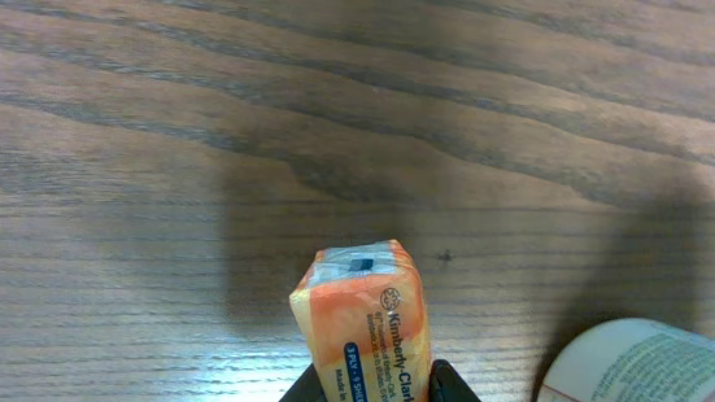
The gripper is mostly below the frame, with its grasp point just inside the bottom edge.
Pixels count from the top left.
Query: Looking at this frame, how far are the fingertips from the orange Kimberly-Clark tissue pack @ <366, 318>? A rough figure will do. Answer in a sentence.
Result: The separation between the fingertips and the orange Kimberly-Clark tissue pack @ <366, 318> measures 1 inch.
